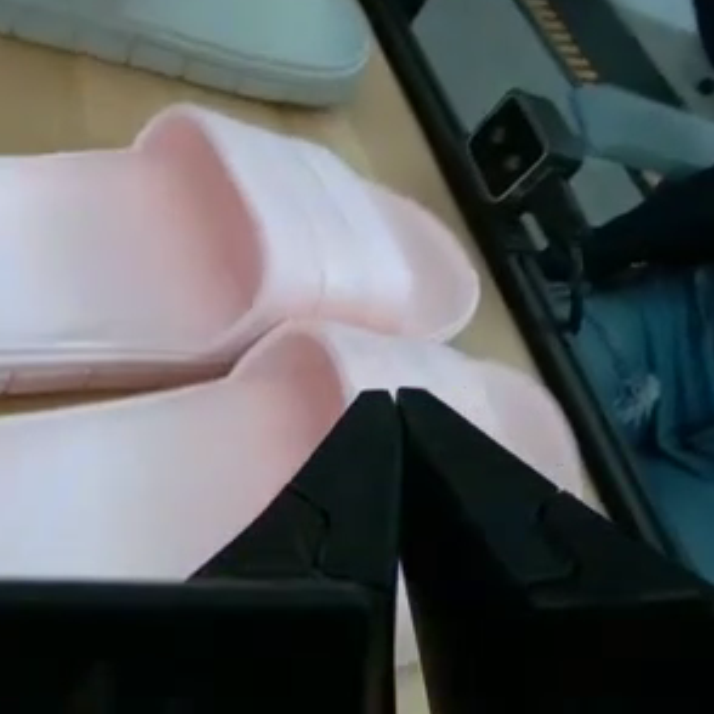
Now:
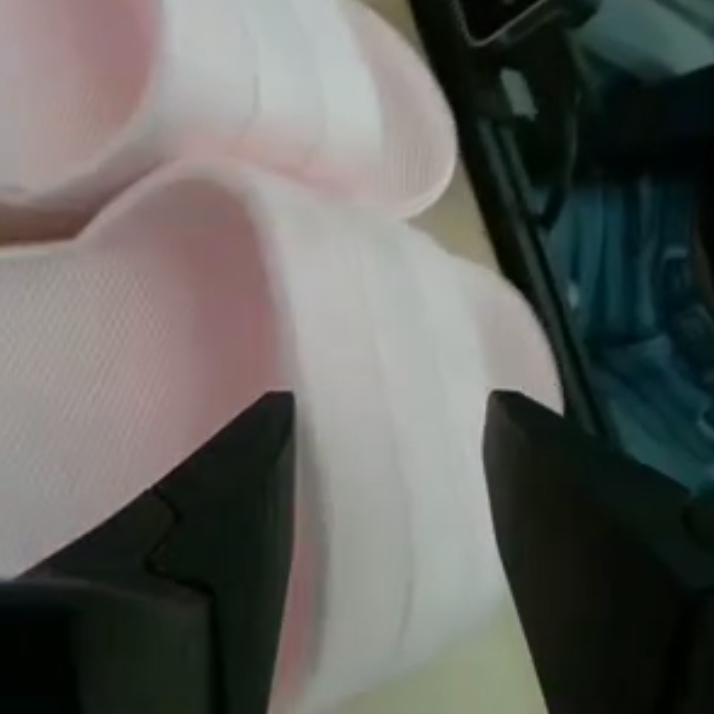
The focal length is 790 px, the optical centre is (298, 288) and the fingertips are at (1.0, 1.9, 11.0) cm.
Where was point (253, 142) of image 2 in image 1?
[326, 305]
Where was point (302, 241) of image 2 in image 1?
[358, 363]
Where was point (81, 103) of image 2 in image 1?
[220, 295]
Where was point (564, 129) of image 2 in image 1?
[571, 254]
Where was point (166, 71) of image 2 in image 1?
[271, 270]
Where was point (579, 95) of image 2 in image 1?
[578, 229]
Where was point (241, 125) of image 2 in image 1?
[317, 296]
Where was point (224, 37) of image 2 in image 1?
[300, 247]
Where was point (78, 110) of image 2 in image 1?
[219, 300]
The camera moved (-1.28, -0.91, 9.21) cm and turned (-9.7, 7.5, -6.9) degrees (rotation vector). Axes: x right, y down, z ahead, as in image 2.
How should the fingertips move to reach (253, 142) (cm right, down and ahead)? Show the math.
Same point in image 1: (326, 305)
Lens distortion: small
Corrected for the turn = (326, 305) rotated by (9.7, -7.5, 6.9) degrees = (228, 167)
Disparity in x = 228 − 253 = -25 px
Pixels from centre = 228 − 298 = -70 px
Depth = (focal length × move right − pixels from centre × move ahead) ÷ disparity = (790 × (-1.28) − (-70) × 9.21) ÷ (-25) = (-1011.2 − (-644.7)) ÷ (-25) = -366.5 ÷ (-25) = 14.7 cm
Right of the camera = (x − centre x) × depth ÷ focal length = (253 − 298) × 14.7 ÷ 790 = -0.8 cm
Down from the camera = (y − centre y) × depth ÷ focal length = (142 − 288) × 14.7 ÷ 790 = -2.7 cm
Offset = (right, down, depth) − fingertips = (-0.8, -2.7, 14.7) − (1.0, 1.9, 11.0) = (-1.8, -4.6, 3.7) cm
Between the fingers? no
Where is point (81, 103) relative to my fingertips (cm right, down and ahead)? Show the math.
Same point in image 1: (220, 295)
Lens distortion: small
Corrected for the turn = (220, 295) rotated by (9.7, -7.5, 6.9) degrees = (120, 143)
Disparity in y = 143 − 103 = 40 px
Pixels from centre = 143 − 288 = -145 px
Depth = (focal length × move down − pixels from centre × move ahead) ÷ disparity = (790 × (-0.91) − (-145) × 9.21) ÷ 40 = (-718.9 − (-1335.45)) ÷ 40 = 616.55 ÷ 40 = 15.4 cm
Right of the camera = (x − centre x) × depth ÷ focal length = (81 − 298) × 15.4 ÷ 790 = -4.2 cm
Down from the camera = (y − centre y) × depth ÷ focal length = (103 − 288) × 15.4 ÷ 790 = -3.6 cm
Offset = (right, down, depth) − fingertips = (-4.2, -3.6, 15.4) − (1.0, 1.9, 11.0) = (-5.2, -5.5, 4.4) cm
Between the fingers? no
